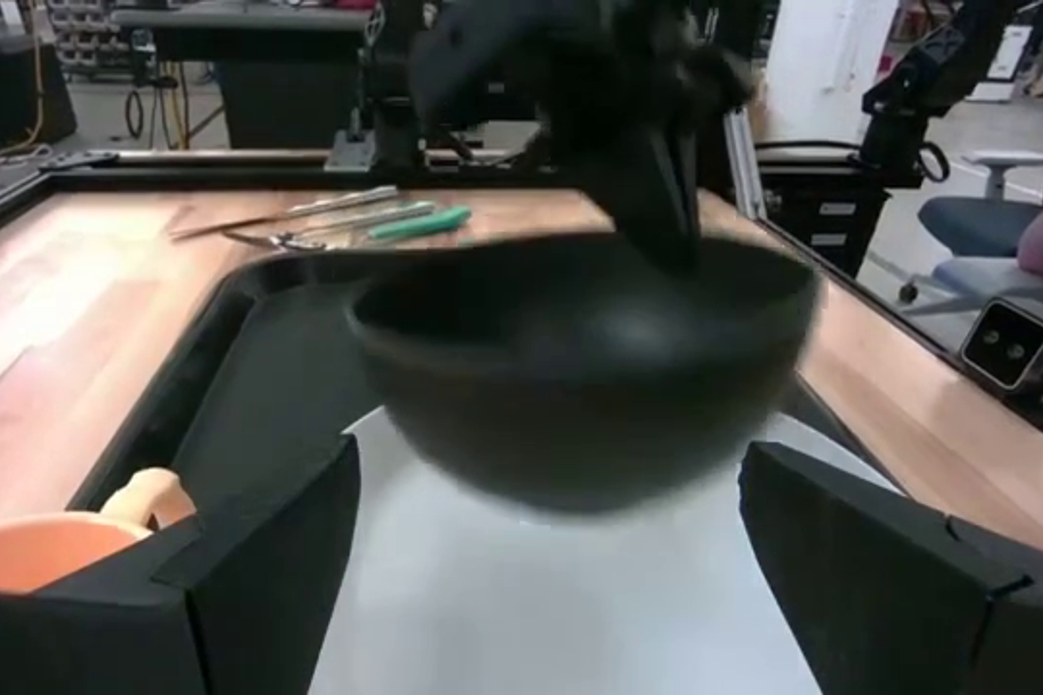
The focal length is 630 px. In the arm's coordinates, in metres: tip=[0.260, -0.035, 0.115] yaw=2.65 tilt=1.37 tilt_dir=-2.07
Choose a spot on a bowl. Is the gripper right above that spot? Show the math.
Bowl: at (586, 377)
Where the gripper would land: below the picture
Gap right in the picture ≈ 0.011 m
Gap up in the picture ≈ 0.034 m
Picture right, in the arm's axes = (cos(yaw), sin(yaw)) = (cos(2.65), sin(2.65)) = (-0.882, 0.472)
Picture up, in the arm's axes = (-sin(yaw), cos(yaw)) = (-0.472, -0.882)
Move = gap right × picture right + gap up × picture up = 0.011 × (-0.882, 0.472) + 0.034 × (-0.472, -0.882) = (-0.026, -0.025) m
Goal = tip + move = (0.260, -0.035) + (-0.026, -0.025) = (0.234, -0.060) m
Distance to move = √((-0.026)² + (-0.025)²) = 0.036 m
Lined up (within 0.02 m)? 0.036 ≥ 0.02, so no
